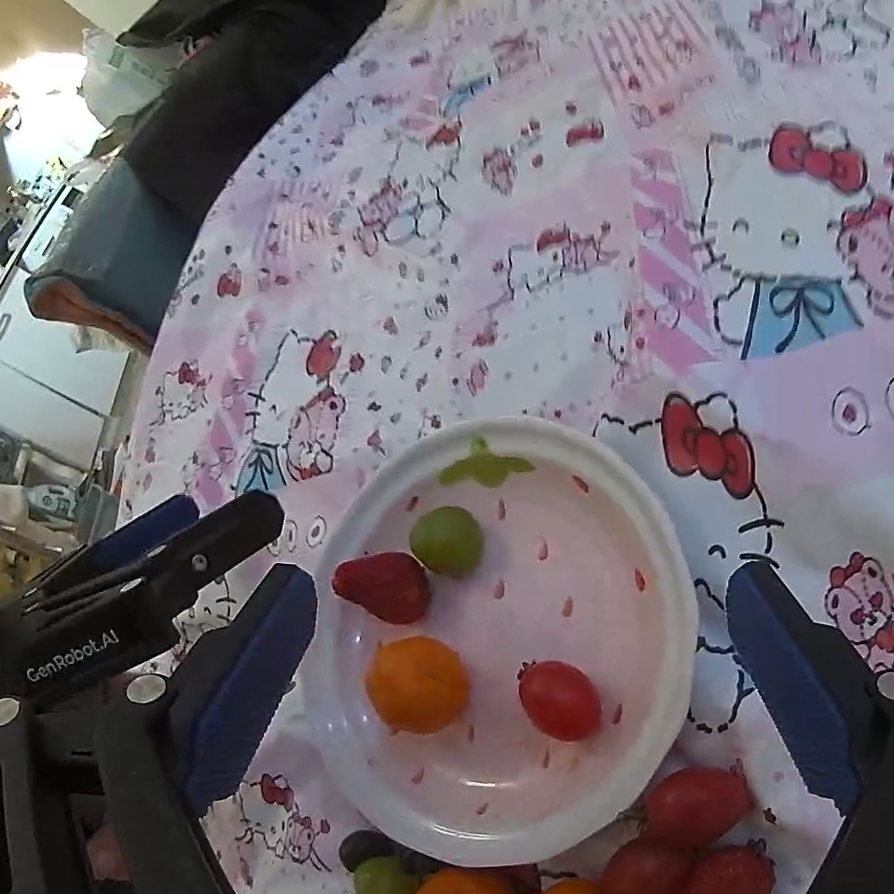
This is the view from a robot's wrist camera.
To carry something from the red tomato located at [558, 700] over to the strawberry located at [381, 585], which direction in the camera image does the arm travel, right or left? Left
Measuring distance in pixels from the image's bottom edge, which of the red tomato located at [558, 700] or the green fruit located at [445, 539] is farther? The green fruit
If the wrist rolled 180 degrees so the camera is upside down, would the strawberry located at [381, 585] show up to the right or left of the red tomato located at [558, 700]? Right
